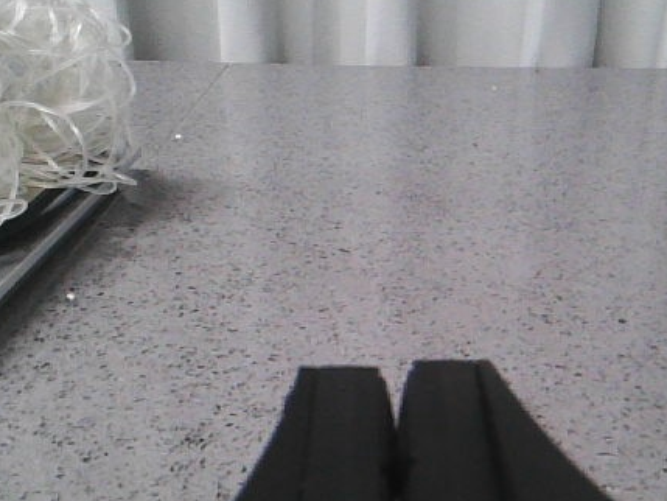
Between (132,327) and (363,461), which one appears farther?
(132,327)

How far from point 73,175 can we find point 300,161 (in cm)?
14.9

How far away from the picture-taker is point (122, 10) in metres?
0.677

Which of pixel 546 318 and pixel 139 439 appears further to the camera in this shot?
pixel 546 318

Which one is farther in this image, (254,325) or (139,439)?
(254,325)

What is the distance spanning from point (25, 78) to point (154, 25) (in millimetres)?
395

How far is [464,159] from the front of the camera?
1.523 feet

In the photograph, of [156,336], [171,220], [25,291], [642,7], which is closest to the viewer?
[156,336]

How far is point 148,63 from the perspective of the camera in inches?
26.97

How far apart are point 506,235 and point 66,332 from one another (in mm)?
202

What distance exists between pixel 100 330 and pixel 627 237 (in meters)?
0.243

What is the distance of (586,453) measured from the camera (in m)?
0.236

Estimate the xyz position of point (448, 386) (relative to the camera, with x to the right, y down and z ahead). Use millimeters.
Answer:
(15, 18, 101)

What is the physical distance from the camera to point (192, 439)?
0.247m

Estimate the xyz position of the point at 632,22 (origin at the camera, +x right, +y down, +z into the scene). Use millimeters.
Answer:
(269, -205, 671)

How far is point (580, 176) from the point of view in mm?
439

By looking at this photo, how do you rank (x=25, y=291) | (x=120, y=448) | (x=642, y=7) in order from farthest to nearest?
1. (x=642, y=7)
2. (x=25, y=291)
3. (x=120, y=448)

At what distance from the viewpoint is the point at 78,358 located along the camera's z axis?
288 millimetres

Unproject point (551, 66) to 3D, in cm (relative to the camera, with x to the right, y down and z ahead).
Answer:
(19.5, -16.5, 67.2)

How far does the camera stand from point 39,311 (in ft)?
1.040

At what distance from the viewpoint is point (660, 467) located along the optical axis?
0.231 m

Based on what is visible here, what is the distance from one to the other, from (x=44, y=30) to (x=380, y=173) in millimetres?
192
